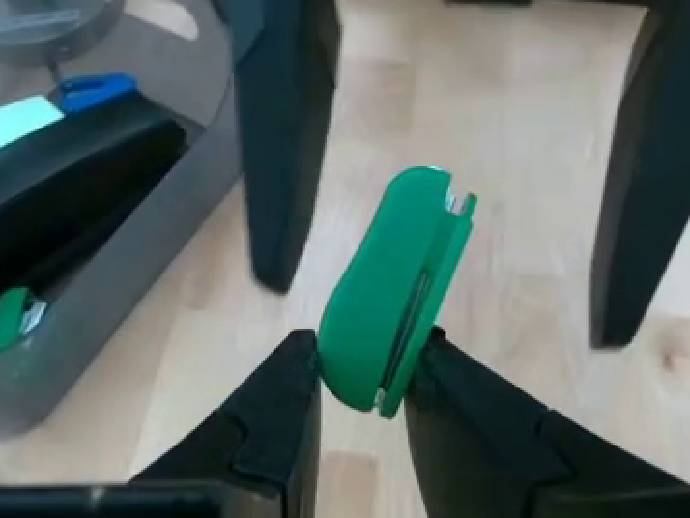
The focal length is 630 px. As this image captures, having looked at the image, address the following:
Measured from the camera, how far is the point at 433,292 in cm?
9.6

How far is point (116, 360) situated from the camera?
25.7 cm

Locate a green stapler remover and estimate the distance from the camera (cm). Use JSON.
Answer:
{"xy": [391, 290], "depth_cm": 9.5}

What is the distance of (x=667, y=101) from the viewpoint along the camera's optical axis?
0.09 metres

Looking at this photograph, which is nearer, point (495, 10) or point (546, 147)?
point (546, 147)

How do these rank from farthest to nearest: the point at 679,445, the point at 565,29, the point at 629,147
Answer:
the point at 565,29
the point at 679,445
the point at 629,147

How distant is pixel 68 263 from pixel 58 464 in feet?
0.27

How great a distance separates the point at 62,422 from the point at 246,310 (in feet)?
0.28

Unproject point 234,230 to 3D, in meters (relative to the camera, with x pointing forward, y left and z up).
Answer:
(0.290, 0.052, 0.013)

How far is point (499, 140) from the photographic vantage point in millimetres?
320

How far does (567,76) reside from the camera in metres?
0.34

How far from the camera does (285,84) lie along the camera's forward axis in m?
0.10

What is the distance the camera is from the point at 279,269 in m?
0.10

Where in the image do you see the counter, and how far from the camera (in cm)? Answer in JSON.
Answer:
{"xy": [526, 178], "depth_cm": 30.9}

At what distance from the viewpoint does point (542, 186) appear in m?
0.31

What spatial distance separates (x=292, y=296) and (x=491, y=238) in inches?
3.74

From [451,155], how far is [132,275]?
166mm

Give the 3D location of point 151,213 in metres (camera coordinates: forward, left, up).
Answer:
(0.232, 0.073, 0.017)

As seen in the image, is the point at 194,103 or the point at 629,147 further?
the point at 194,103
